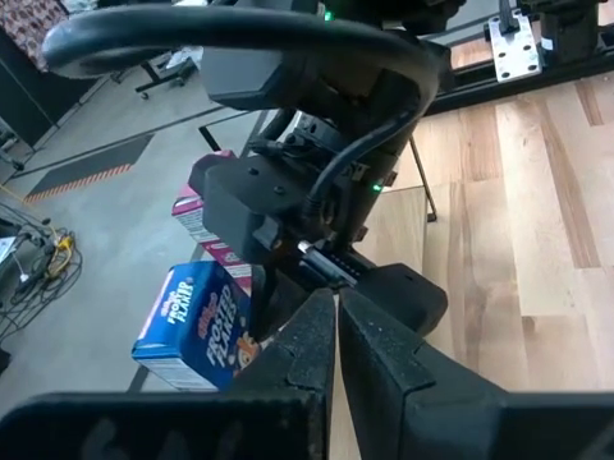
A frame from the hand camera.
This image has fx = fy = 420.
Point (480, 132) and point (606, 230): distance? In centimeters, please. Number only.
=> 19.9
Could you work out the distance between point (79, 101) and point (548, 45)? In centimeters, please. Number only.
=> 613.7
Tell me the distance from the viewpoint to point (548, 45). In centimeters, please. Number only.
=> 50.4
Check: point (79, 101) nearer than 1000 cm to camera? (Y/N)
=> Y
Which is the closer of the two, point (480, 132) or point (606, 230)?
=> point (606, 230)
